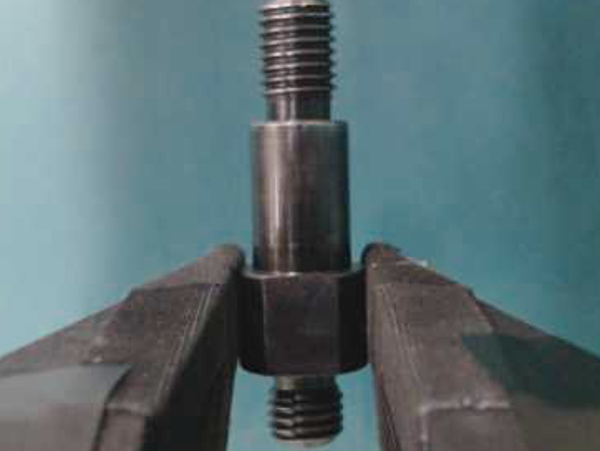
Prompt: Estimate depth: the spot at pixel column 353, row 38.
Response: The spot at pixel column 353, row 38 sits about 20.0 cm away.

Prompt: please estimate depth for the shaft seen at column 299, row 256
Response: The shaft seen at column 299, row 256 sits about 15.4 cm away.

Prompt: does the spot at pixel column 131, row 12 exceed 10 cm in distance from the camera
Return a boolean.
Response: True

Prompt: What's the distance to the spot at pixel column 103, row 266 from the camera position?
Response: Somewhere near 20.2 cm.

